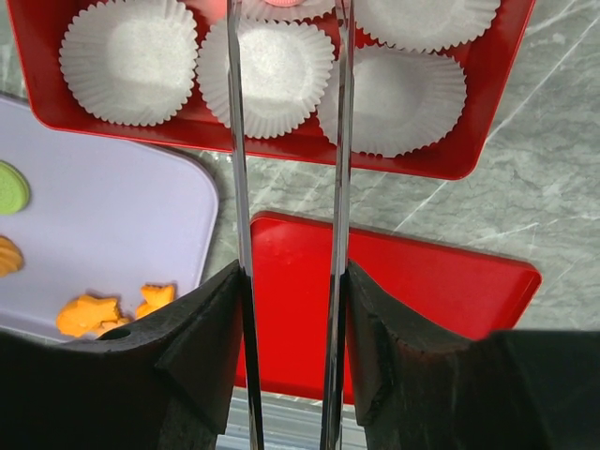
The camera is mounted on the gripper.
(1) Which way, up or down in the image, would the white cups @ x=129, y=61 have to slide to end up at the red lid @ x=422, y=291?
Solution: down
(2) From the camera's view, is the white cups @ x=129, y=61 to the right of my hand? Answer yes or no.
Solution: no
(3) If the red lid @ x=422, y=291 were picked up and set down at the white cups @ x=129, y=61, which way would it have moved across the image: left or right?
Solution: left
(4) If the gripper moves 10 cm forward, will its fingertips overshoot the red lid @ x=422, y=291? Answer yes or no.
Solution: yes
